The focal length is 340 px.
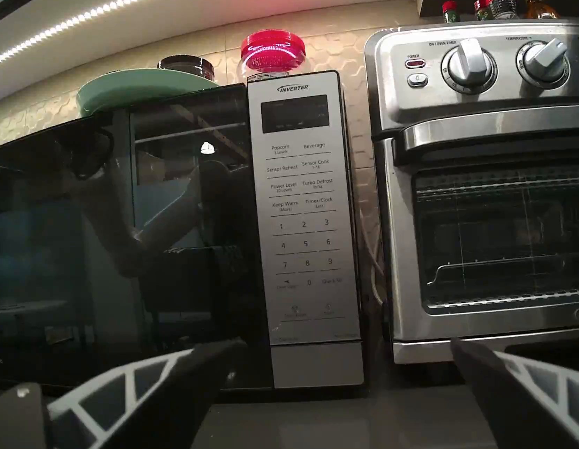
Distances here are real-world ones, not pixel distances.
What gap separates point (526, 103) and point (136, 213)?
14.99 inches

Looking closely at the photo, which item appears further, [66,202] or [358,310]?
[66,202]

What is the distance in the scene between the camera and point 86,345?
354 mm

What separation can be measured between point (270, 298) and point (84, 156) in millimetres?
246

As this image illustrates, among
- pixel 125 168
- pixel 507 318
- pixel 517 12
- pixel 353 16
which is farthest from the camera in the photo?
pixel 353 16

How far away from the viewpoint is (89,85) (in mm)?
346

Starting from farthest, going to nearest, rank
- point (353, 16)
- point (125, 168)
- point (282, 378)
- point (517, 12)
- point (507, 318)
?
point (353, 16), point (517, 12), point (125, 168), point (282, 378), point (507, 318)

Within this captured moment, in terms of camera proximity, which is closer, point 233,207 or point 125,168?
point 233,207

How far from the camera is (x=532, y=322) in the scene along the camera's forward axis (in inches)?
9.94

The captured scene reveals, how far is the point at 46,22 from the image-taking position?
64.3cm

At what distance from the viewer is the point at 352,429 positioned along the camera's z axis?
0.798ft

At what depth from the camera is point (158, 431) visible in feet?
0.24

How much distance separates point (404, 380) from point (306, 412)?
0.354 ft

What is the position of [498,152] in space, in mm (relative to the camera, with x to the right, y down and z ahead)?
(174, -64, 263)

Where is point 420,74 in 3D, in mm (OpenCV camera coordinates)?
(115, -138, 295)

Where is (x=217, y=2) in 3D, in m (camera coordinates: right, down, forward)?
(-0.155, -0.455, 0.694)

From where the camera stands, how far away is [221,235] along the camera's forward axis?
1.070ft

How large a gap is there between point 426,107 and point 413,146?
0.05 metres

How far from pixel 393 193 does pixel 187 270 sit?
20.7cm

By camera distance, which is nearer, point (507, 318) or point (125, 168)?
point (507, 318)

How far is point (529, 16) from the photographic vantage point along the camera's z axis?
464mm

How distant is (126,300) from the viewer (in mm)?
345

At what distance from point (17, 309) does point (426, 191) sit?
471mm
